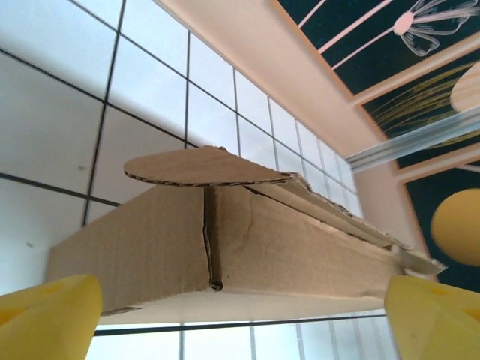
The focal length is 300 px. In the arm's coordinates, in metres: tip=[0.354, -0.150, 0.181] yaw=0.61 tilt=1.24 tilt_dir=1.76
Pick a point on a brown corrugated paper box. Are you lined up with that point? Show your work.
Brown corrugated paper box: pixel (230, 240)
Going straight down, the gripper lands at: (205, 297)
Error right in the image ≈ 0.005 m
Error up in the image ≈ 0.021 m
Image right, in the arm's axes = (cos(yaw), sin(yaw)) = (cos(0.61), sin(0.61)) = (0.820, 0.573)
Image up, in the arm's axes = (-sin(yaw), cos(yaw)) = (-0.573, 0.820)
Move = error right × image right + error up × image up = 0.005 × (0.820, 0.573) + 0.021 × (-0.573, 0.820) = (-0.008, 0.020) m
New position = tip + move = (0.354, -0.150) + (-0.008, 0.020) = (0.346, -0.130) m
Distance to move = √((-0.008)² + 0.020²) = 0.022 m
Lined up (within 0.02 m)? 0.022 ≥ 0.02, so no
